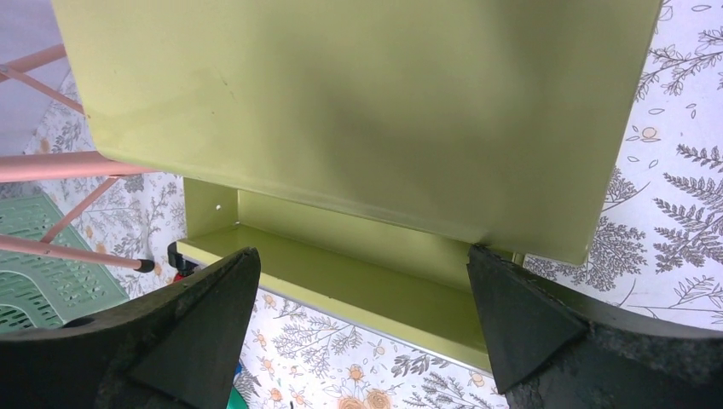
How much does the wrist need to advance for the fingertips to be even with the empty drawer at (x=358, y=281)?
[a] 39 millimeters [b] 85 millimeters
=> a
